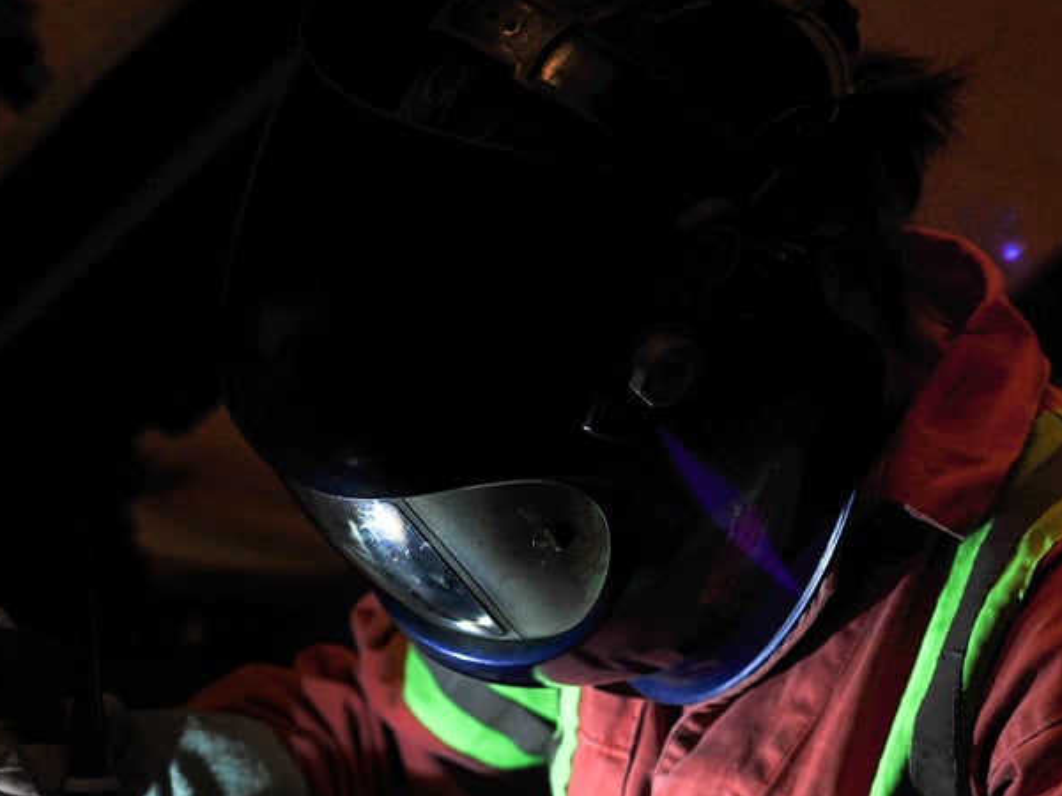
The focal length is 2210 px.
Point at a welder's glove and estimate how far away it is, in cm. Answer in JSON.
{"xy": [165, 788], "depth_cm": 118.4}
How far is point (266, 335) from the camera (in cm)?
89.9
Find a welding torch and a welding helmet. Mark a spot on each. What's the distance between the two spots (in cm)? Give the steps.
Welding torch: at (84, 765), depth ≈ 103.2 cm
Welding helmet: at (537, 351), depth ≈ 87.0 cm
Offset in the image plane ≈ 26.5 cm
Depth offset = 103.2 − 87.0 = 16.2 cm
Straight-line distance = √(offset in the image plane² + depth offset²) = √(26.5² + 16.2²) = 31.1 cm
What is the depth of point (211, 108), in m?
1.41
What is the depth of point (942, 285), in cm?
102.5
